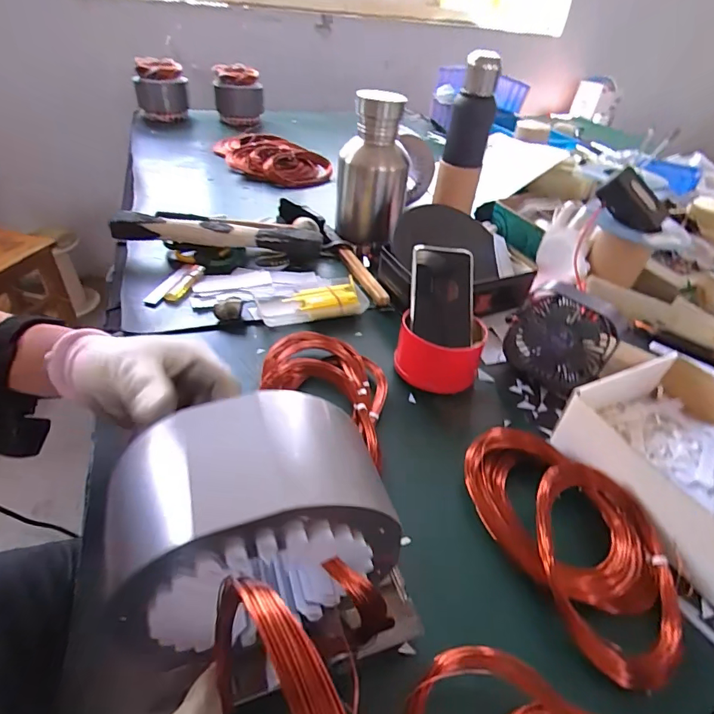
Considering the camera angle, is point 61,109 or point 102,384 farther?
point 61,109

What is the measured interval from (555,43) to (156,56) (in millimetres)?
1553

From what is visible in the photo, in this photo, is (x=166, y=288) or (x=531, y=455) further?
(x=166, y=288)

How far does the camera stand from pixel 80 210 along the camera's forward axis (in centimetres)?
168.6

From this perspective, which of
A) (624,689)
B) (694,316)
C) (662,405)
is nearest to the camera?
(624,689)

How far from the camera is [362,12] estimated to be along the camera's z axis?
170.9 cm

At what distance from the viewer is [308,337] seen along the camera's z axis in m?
0.563

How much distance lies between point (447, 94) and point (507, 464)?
1.378m

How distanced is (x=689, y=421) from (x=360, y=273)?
47.4 centimetres

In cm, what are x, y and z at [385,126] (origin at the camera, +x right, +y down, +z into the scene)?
(4.4, -36.0, 69.8)

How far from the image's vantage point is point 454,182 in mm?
853

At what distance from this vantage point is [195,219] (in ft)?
2.333

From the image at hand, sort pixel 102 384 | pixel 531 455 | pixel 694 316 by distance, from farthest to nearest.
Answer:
pixel 694 316
pixel 531 455
pixel 102 384

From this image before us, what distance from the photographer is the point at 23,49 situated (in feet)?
4.419

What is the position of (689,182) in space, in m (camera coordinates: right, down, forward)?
(0.817, -0.429, 1.099)

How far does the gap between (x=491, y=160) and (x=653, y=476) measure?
38.64 inches

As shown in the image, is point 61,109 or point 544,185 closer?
point 544,185

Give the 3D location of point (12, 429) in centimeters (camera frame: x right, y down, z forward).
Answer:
(-26.6, 5.6, 34.5)

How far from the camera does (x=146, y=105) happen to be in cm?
136.6

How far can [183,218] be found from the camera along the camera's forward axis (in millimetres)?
715

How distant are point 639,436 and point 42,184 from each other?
1988mm

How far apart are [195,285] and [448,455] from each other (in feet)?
1.448

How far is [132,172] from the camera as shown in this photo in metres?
0.976
